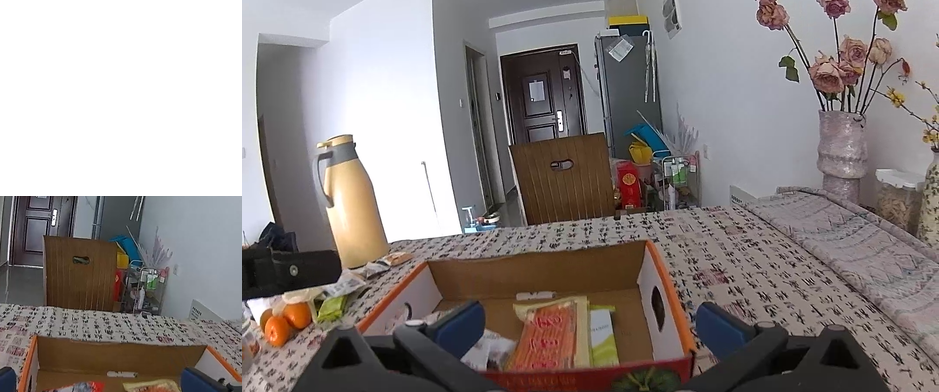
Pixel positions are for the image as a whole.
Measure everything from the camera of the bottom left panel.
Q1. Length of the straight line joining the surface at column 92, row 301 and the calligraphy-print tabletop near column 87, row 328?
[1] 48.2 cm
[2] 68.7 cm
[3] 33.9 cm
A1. [2]

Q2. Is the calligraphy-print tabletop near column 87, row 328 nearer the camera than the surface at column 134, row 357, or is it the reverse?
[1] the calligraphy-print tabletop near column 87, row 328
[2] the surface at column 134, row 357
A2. [2]

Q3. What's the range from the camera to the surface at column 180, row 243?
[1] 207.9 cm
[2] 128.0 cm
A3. [1]

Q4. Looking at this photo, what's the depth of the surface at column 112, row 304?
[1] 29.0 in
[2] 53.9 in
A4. [2]

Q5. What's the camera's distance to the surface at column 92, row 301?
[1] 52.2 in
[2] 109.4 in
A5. [1]

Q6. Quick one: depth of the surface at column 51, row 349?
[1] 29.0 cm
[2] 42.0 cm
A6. [2]

